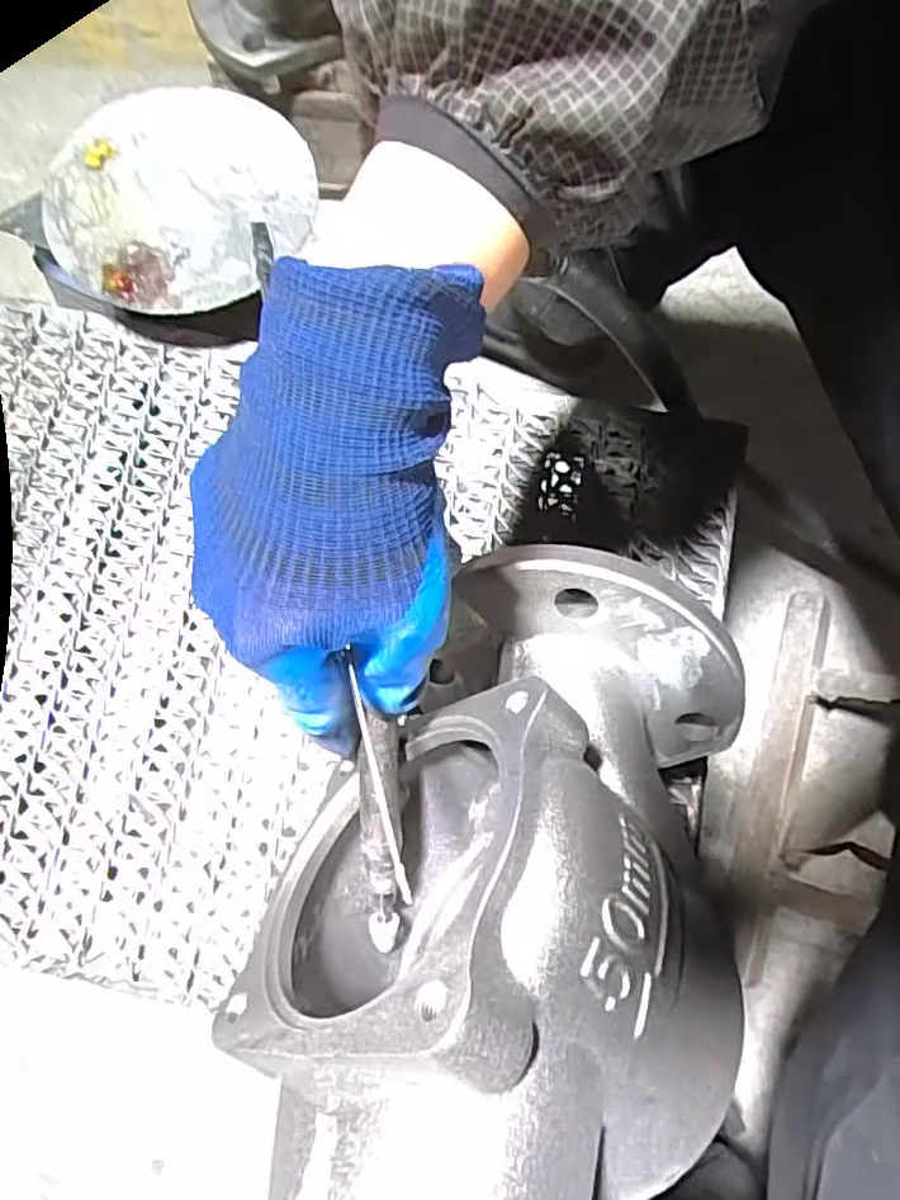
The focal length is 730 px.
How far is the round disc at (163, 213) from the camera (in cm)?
44.9
